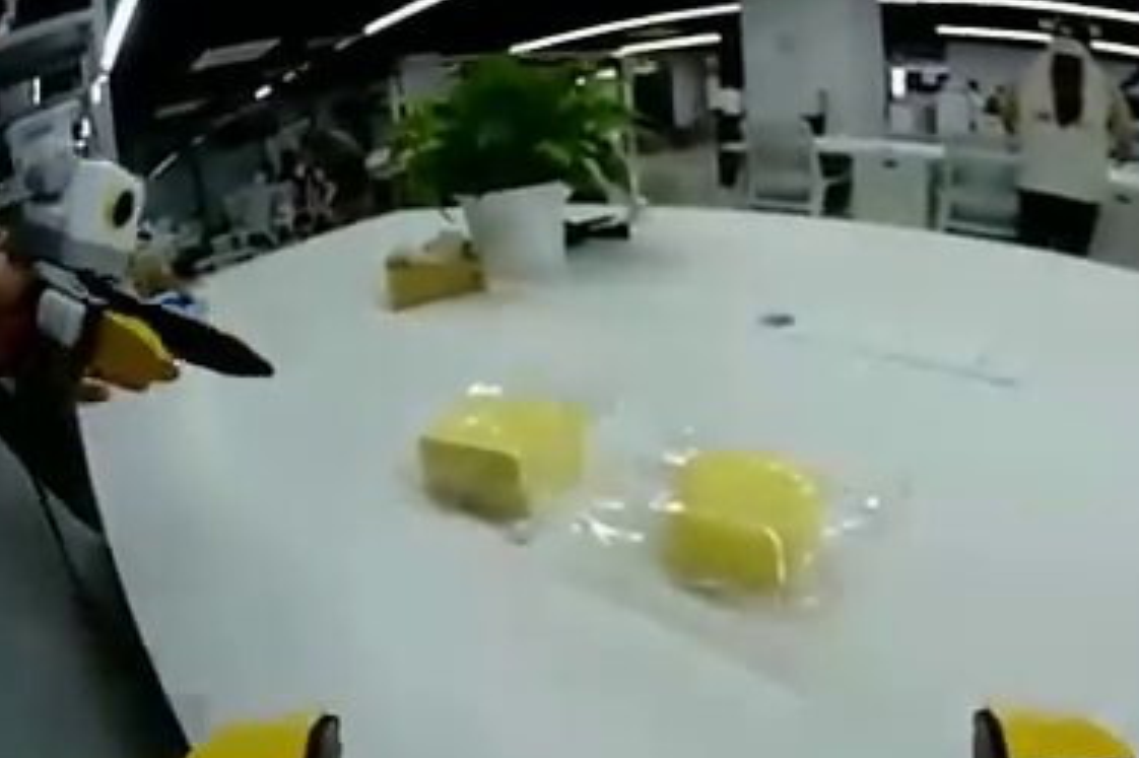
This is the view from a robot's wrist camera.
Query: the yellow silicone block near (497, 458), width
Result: 10.3 cm
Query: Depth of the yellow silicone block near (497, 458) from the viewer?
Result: 36.0 cm
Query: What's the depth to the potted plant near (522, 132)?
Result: 77.1 cm
